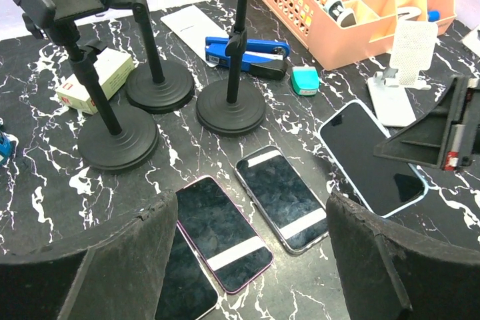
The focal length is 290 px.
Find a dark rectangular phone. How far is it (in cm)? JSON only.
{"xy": [389, 185], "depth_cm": 36.1}
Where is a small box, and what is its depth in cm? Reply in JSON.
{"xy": [114, 65], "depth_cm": 45.0}
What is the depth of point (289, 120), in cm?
46.8
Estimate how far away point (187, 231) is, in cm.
35.3
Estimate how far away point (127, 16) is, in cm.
57.4
